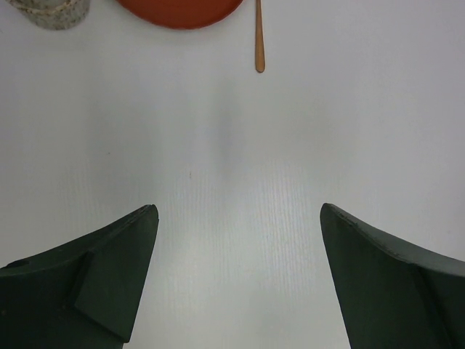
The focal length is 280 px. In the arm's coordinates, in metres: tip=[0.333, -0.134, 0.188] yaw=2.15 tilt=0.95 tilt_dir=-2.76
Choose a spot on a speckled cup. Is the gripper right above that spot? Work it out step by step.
Speckled cup: pixel (51, 11)
Spot straight below the gripper: (199, 200)
Error right in the picture ≈ -0.136 m
Error up in the picture ≈ 0.168 m
Picture right, in the arm's axes = (cos(yaw), sin(yaw)) = (cos(2.15), sin(2.15)) = (-0.547, 0.837)
Picture up, in the arm's axes = (-sin(yaw), cos(yaw)) = (-0.837, -0.547)
Move = error right · picture right + error up · picture up = -0.136 · (-0.547, 0.837) + 0.168 · (-0.837, -0.547) = (-0.066, -0.206) m
Goal = tip + move = (0.333, -0.134) + (-0.066, -0.206) = (0.267, -0.340) m
Length of the move = √((-0.066)² + (-0.206)²) = 0.216 m
Lined up (within 0.02 m)? 0.216 ≥ 0.02, so no
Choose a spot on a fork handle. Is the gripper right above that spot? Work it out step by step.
Fork handle: pixel (259, 43)
Spot straight below the gripper: (199, 200)
Error right in the picture ≈ 0.066 m
Error up in the picture ≈ 0.180 m
Picture right, in the arm's axes = (cos(yaw), sin(yaw)) = (cos(2.15), sin(2.15)) = (-0.547, 0.837)
Picture up, in the arm's axes = (-sin(yaw), cos(yaw)) = (-0.837, -0.547)
Move = error right · picture right + error up · picture up = 0.066 · (-0.547, 0.837) + 0.180 · (-0.837, -0.547) = (-0.187, -0.043) m
Goal = tip + move = (0.333, -0.134) + (-0.187, -0.043) = (0.146, -0.177) m
Length of the move = √((-0.187)² + (-0.043)²) = 0.192 m
Lined up (within 0.02 m)? 0.192 ≥ 0.02, so no
